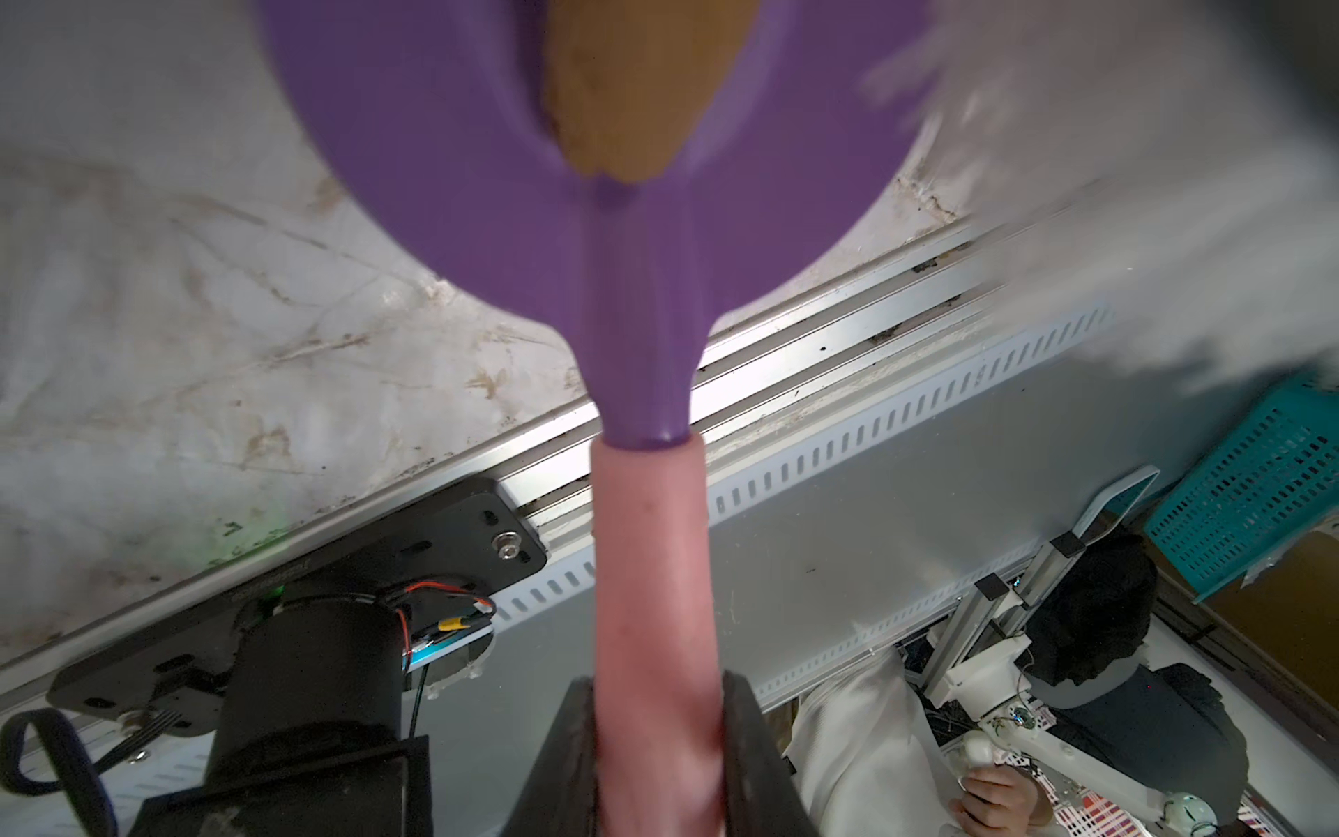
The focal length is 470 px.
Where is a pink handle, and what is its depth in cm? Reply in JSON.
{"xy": [657, 667], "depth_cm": 7.1}
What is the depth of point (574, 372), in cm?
19.7
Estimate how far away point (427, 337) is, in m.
0.17
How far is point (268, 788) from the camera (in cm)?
17.2
